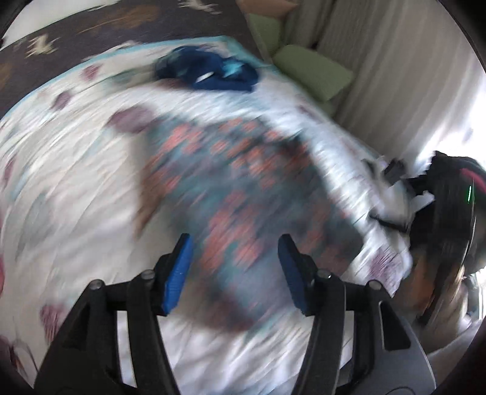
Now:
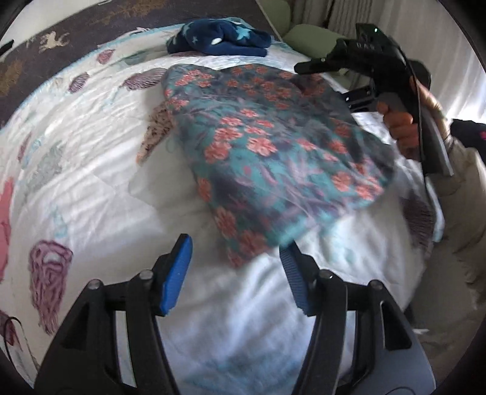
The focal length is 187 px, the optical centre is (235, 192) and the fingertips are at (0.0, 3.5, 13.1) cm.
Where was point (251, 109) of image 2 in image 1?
[238, 192]
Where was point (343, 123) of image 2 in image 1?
[321, 208]
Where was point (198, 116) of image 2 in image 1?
[188, 212]
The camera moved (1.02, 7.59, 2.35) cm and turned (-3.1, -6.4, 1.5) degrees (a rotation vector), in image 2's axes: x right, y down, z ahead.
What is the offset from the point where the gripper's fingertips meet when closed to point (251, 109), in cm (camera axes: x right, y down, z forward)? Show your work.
Same point in image 1: (238, 192)
Lens distortion: too large to triangulate
Depth ≈ 18.8 cm
Right of the camera ≈ 1.8 cm
Down from the camera ≈ -9.0 cm
From the fingertips = (right, down, depth) − fingertips = (1.8, -9.0, 18.8) − (0.0, 3.5, 13.1) = (1.8, -12.5, 5.7) cm
Is that point where the fingertips would close? no
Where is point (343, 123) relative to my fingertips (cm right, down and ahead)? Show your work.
Same point in image 1: (321, 208)
Lens distortion: too large to triangulate
Depth ≈ 16.0 cm
Right of the camera ≈ 11.1 cm
Down from the camera ≈ -7.1 cm
From the fingertips = (right, down, depth) − fingertips = (11.1, -7.1, 16.0) − (0.0, 3.5, 13.1) = (11.1, -10.6, 2.9) cm
Is that point where the fingertips would close? no
